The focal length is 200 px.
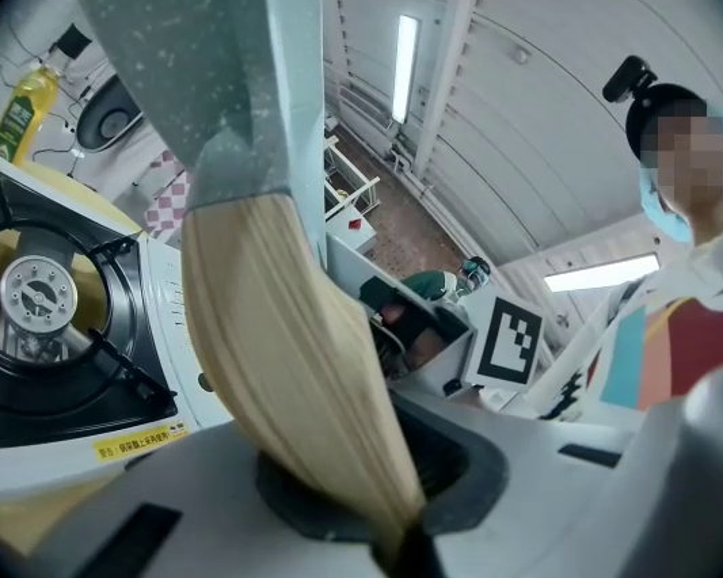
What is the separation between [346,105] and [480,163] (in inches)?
95.80

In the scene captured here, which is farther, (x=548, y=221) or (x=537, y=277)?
(x=537, y=277)

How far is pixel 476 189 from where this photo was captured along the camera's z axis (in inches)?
89.59

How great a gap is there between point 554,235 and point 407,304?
260.8cm

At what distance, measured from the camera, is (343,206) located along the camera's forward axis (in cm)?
253.9

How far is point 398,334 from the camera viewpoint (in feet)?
0.46

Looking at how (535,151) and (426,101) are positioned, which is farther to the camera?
(426,101)

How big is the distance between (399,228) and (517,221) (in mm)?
1675

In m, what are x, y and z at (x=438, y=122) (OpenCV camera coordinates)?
(0.897, -1.982, 1.934)

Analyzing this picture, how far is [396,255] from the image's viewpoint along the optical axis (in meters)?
3.06

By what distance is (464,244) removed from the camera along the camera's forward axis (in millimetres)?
2726

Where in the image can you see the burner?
(31, 297)

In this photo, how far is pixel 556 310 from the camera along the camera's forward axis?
7.147ft

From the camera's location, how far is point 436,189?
3.03 meters

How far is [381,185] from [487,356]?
351.2 centimetres

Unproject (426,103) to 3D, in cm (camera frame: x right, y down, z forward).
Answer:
(74.4, -219.6, 185.2)

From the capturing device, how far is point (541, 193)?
1493mm

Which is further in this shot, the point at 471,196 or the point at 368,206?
the point at 368,206
